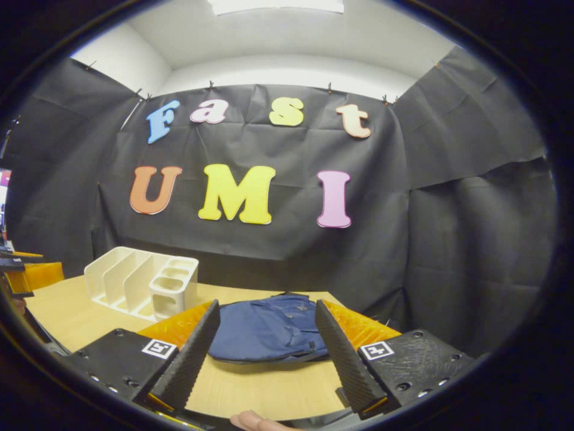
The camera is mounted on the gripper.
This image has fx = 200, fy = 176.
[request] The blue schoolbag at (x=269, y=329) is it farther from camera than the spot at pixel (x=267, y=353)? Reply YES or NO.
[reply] YES
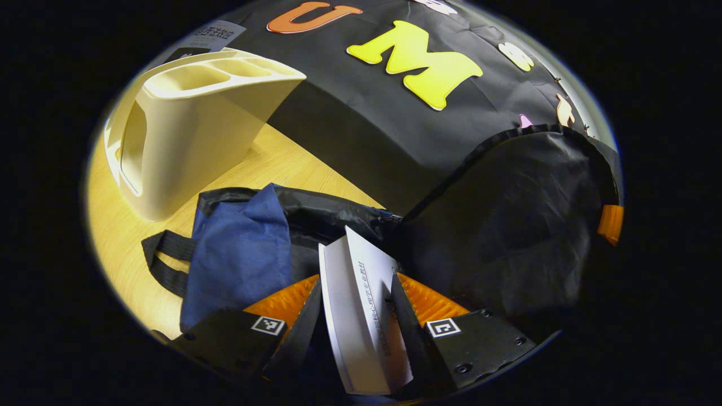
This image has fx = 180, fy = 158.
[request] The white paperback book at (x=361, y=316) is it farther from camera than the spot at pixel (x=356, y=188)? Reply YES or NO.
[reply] NO
